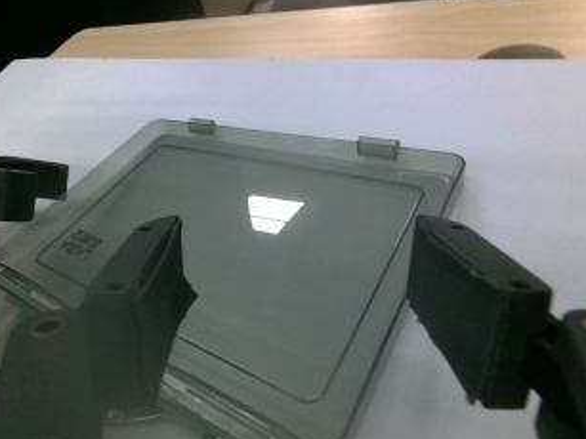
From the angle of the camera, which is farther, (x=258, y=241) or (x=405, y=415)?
(x=258, y=241)

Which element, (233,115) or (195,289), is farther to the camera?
(233,115)

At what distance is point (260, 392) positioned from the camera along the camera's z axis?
156 millimetres

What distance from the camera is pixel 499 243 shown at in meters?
0.17

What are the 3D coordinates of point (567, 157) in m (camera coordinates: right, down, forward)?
(0.114, -0.026, 0.182)

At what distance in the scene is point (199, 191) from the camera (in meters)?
0.23

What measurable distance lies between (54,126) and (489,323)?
379 millimetres

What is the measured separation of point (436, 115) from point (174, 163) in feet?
0.51

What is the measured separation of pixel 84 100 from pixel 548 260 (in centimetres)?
36.3

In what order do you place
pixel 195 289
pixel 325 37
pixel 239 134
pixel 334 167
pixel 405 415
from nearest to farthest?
1. pixel 405 415
2. pixel 195 289
3. pixel 334 167
4. pixel 239 134
5. pixel 325 37

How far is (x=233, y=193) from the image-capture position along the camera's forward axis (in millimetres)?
226

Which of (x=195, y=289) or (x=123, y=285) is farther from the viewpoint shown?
(x=195, y=289)

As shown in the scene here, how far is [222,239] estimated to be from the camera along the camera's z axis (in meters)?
0.21

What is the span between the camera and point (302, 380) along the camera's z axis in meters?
0.15

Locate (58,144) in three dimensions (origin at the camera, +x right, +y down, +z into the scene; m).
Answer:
(-0.192, -0.062, 0.323)

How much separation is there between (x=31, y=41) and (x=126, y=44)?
568mm

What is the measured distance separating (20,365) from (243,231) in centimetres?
15.0

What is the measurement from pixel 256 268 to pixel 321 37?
0.761 ft

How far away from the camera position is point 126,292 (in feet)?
0.24

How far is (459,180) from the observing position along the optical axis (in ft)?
0.60

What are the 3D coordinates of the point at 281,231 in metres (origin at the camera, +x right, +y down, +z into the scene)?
(-0.006, 0.006, 0.201)

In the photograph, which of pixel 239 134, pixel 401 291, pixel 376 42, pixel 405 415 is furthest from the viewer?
pixel 376 42

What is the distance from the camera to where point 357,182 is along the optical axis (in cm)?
20.5
